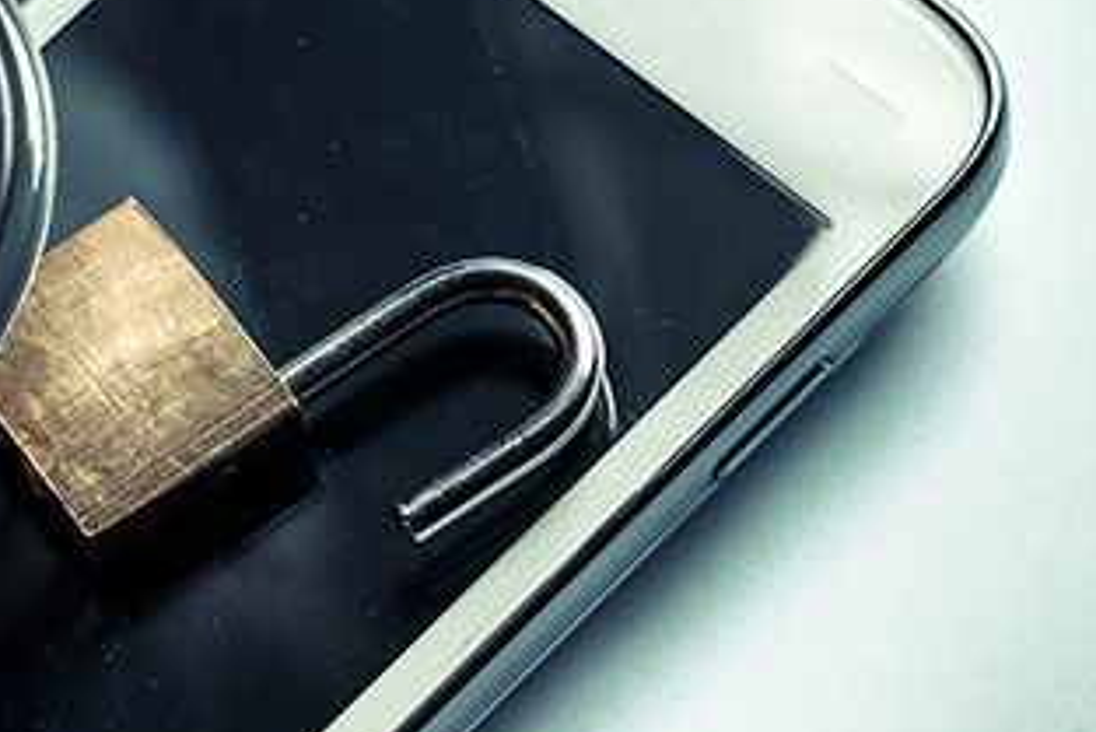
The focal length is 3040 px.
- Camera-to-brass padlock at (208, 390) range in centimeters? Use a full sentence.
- From the lens, the brass padlock at (208, 390) is about 23.9 cm away.
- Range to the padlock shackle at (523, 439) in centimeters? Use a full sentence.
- From the lens, the padlock shackle at (523, 439) is about 23.7 cm away.
